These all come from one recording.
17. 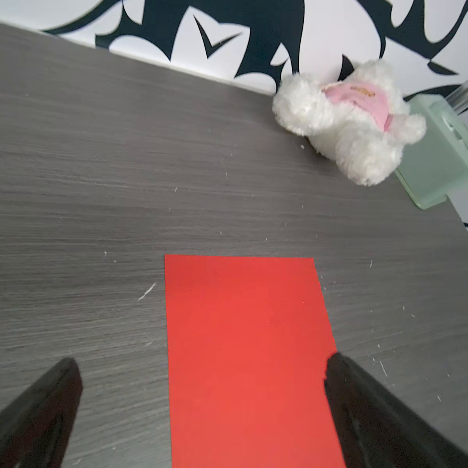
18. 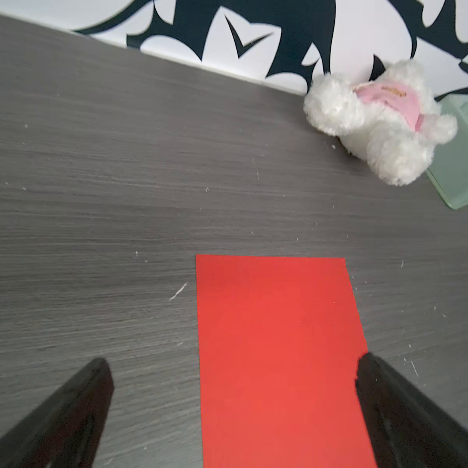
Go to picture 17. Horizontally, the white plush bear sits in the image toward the right.
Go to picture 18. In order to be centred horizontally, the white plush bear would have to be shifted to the left.
